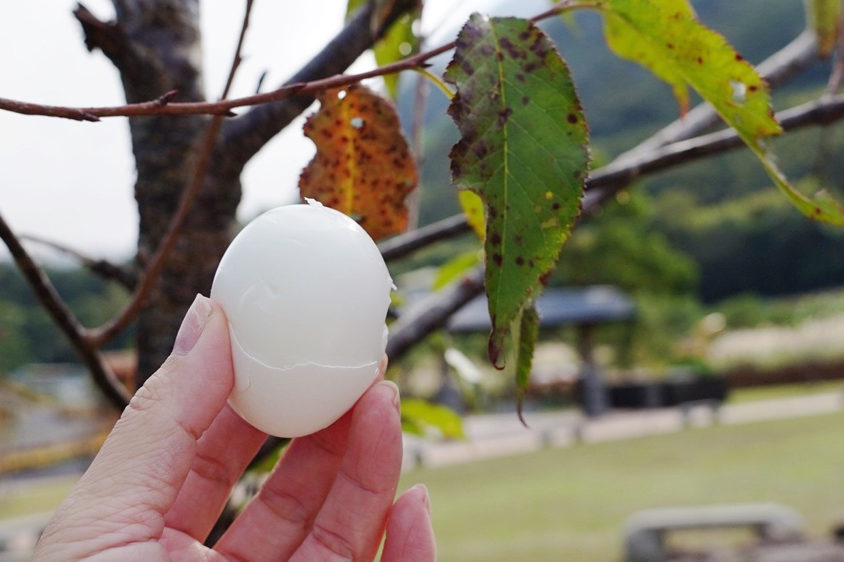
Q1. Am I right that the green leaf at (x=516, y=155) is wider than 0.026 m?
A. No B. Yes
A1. B.

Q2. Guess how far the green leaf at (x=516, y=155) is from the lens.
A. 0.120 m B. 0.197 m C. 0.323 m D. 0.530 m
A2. C.

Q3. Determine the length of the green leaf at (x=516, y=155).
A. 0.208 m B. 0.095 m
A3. B.

